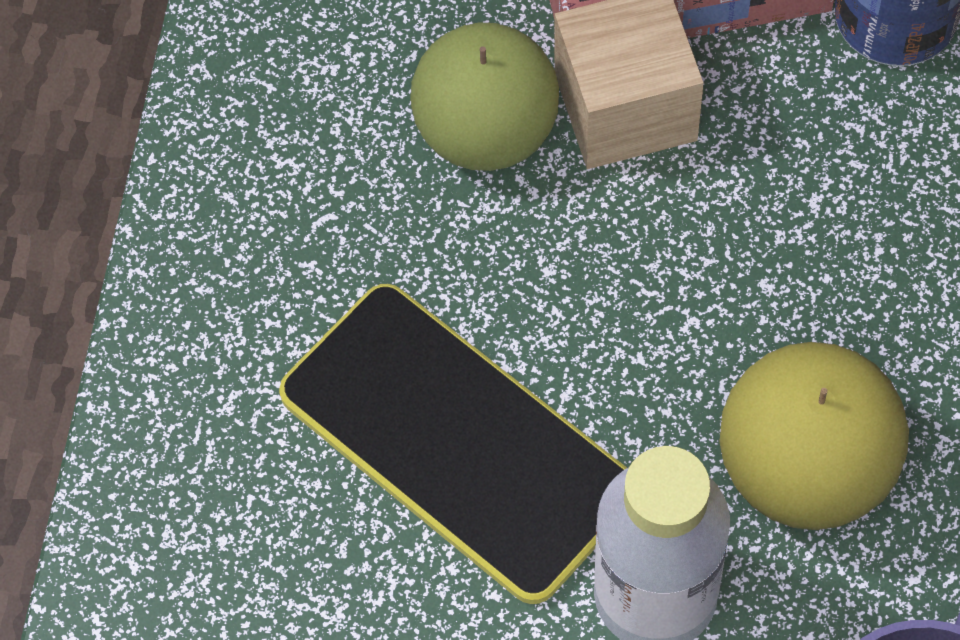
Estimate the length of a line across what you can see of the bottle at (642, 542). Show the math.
True size ≈ 4.7 cm
Opposite edges: (596, 541), (726, 545)
Size in the image = √((726 - 596)² + (545 - 541)²) = 130 px
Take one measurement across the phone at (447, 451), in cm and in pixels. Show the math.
True size ≈ 6.9 cm
Opposite edges: (404, 505), (509, 376)
Size in the image = √((509 - 404)² + (505 - 376)²) = 166 px
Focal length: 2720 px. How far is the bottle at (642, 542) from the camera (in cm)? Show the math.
Depth = focal length × true size / size in the image = 2720 × 4.7 / 130 = 98.3 cm
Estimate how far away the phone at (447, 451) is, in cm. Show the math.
Depth = focal length × true size / size in the image = 2720 × 6.9 / 166 = 113.1 cm
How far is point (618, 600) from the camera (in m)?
1.017
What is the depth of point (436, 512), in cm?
107.0
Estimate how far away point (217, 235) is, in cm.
113.3
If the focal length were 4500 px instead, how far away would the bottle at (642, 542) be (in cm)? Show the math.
Depth = focal length × true size / size in the image = 4500 × 4.7 / 130 = 162.7 cm
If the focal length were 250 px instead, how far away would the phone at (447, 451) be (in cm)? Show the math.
Depth = focal length × true size / size in the image = 250 × 6.9 / 166 = 10.4 cm
